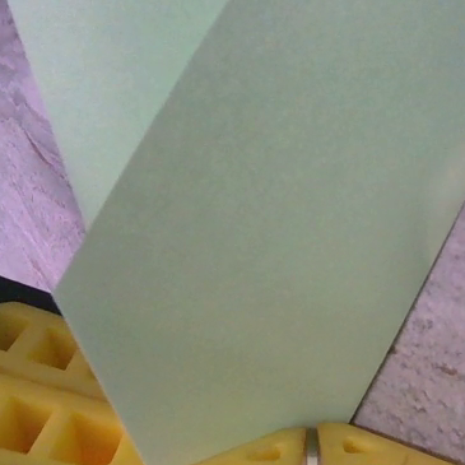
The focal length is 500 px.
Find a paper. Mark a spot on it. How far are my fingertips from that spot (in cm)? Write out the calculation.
Where the fingertips would meet: at (313, 448), depth ≈ 9.3 cm
Paper: at (236, 292), depth ≈ 7.6 cm
Forward = object depth - fingertip depth = 7.6 - 9.3 = -1.7 cm
Right of the fingertips ≈ -1.2 cm
Down from the fingertips ≈ -3.1 cm
Total distance = √(forward² + right² + down²) = √((-1.7)² + (-1.2)² + (-3.1)²) = 3.7 cm
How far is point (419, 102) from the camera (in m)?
0.062
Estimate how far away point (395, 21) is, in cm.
5.9
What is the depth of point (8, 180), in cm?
21.3
